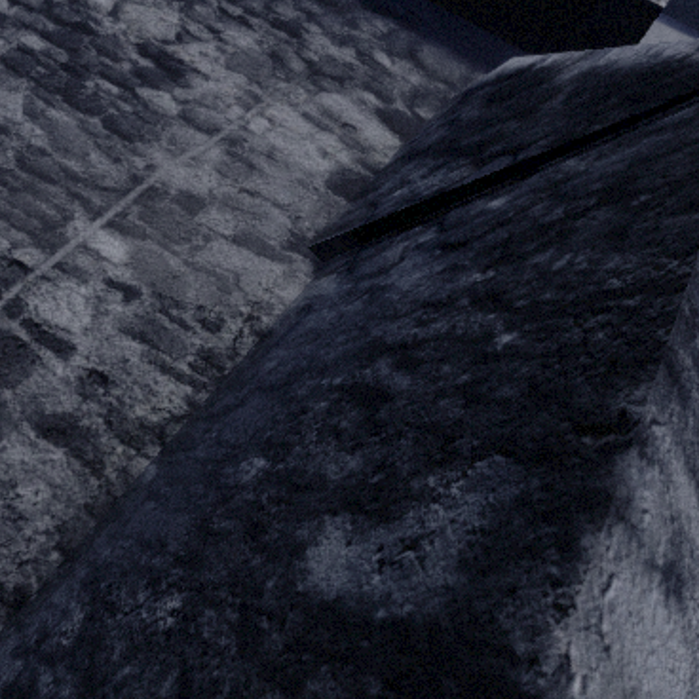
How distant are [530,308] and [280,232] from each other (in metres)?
1.58

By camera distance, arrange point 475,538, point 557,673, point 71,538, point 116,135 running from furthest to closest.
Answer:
1. point 116,135
2. point 71,538
3. point 475,538
4. point 557,673

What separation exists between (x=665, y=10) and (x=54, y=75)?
31.3 feet

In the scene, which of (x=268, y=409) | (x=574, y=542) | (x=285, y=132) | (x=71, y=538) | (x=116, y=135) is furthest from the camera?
(x=285, y=132)

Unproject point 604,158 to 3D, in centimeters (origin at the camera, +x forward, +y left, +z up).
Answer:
(157, -60, 46)

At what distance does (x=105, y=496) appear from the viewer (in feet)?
6.12

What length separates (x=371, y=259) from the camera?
7.19ft

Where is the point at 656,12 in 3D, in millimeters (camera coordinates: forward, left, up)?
(3268, -1484, 1654)

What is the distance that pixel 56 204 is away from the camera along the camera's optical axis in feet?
7.86

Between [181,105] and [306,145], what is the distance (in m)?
0.63

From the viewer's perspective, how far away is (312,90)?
314 centimetres

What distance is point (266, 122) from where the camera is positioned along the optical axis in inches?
116

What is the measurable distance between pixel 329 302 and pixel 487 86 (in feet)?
4.63

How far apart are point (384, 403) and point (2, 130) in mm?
2274

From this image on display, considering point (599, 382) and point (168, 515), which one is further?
point (168, 515)

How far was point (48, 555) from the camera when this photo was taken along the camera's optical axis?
173 cm

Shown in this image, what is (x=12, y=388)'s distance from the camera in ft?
6.44

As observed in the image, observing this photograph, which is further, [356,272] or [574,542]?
[356,272]

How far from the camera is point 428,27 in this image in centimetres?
367

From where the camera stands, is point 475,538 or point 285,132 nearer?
point 475,538

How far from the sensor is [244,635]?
3.24 feet

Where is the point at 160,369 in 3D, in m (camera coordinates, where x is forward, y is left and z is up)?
(2.14, 0.69, -0.07)

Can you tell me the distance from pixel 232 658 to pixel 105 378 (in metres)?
1.36
